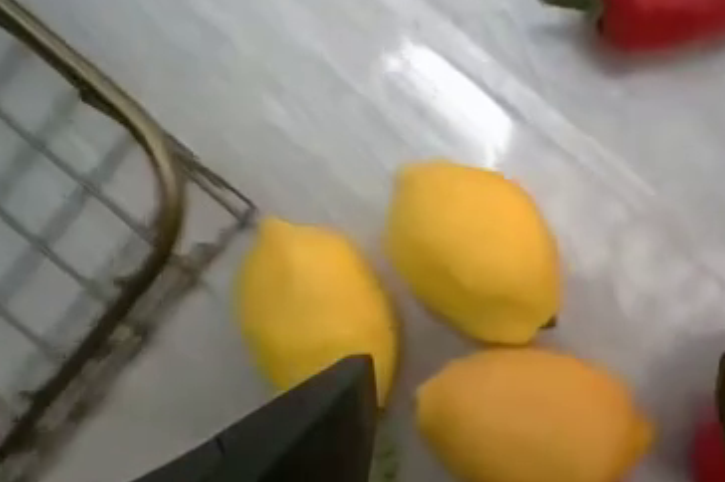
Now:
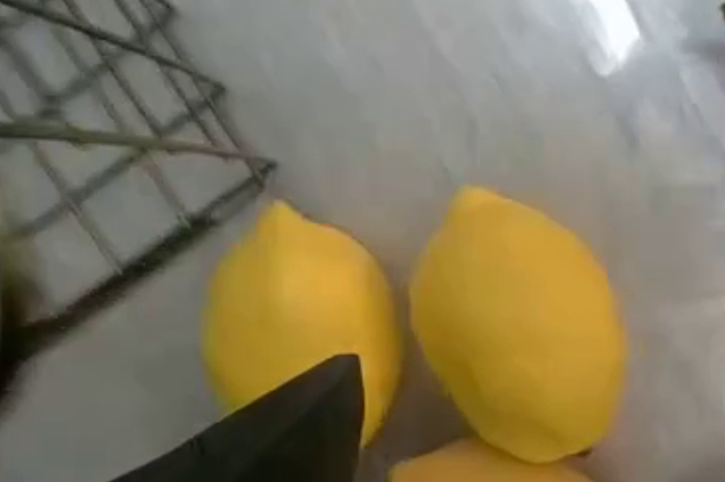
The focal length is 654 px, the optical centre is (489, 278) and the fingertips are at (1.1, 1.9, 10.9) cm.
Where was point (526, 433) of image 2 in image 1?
[506, 318]
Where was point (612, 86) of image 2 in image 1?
[484, 77]
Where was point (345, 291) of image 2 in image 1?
[341, 266]
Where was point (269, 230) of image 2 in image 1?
[273, 238]
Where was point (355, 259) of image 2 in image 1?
[340, 244]
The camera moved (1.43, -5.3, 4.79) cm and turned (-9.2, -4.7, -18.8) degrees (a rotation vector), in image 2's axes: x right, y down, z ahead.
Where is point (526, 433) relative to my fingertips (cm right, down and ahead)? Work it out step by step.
In image 1: (506, 318)
Lens distortion: small
Without the rotation = (506, 318) rotated by (9.2, 4.7, 18.8) degrees = (562, 227)
Shift in y = 227 - 433 = -206 px
Pixels from centre = 227 - 278 = -51 px
Depth = (focal length * move down - pixels from centre * move ahead) / shift = (654 * (-5.3) - (-51) * 4.79) / (-206) = (-3466.2 - (-244.29)) / (-206) = -3221.91 / (-206) = 15.6 cm
Right of the camera = (x - centre x) * depth / focal length = (526 - 489) * 15.6 / 654 = 0.9 cm
Down from the camera = (y - centre y) * depth / focal length = (433 - 278) * 15.6 / 654 = 3.7 cm
From the fingertips = (right, down, depth) - fingertips = (0.9, 3.7, 15.6) - (1.1, 1.9, 10.9) = (-0.2, 1.8, 4.7) cm
Would the fingertips close on that exact spot? no
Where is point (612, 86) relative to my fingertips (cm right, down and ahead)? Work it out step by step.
In image 1: (484, 77)
Lens distortion: small
Without the rotation = (484, 77) rotated by (9.2, 4.7, 18.8) degrees = (626, -26)
Shift in y = -26 - 86 = -112 px
Pixels from centre = -26 - 278 = -304 px
Depth = (focal length * move down - pixels from centre * move ahead) / shift = (654 * (-5.3) - (-304) * 4.79) / (-112) = (-3466.2 - (-1456.16)) / (-112) = -2010.04 / (-112) = 17.9 cm
Right of the camera = (x - centre x) * depth / focal length = (612 - 489) * 17.9 / 654 = 3.4 cm
Down from the camera = (y - centre y) * depth / focal length = (86 - 278) * 17.9 / 654 = -5.3 cm
From the fingertips = (right, down, depth) - fingertips = (3.4, -5.3, 17.9) - (1.1, 1.9, 10.9) = (2.3, -7.2, 7.0) cm
Would the fingertips close on that exact spot? no
